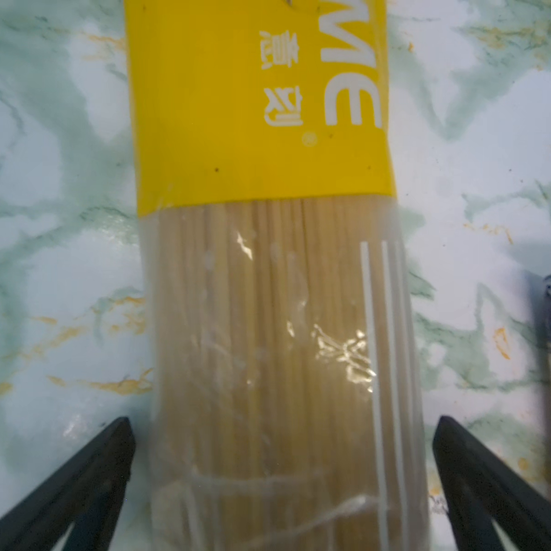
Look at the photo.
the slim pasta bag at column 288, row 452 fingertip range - 2.6 centimeters.
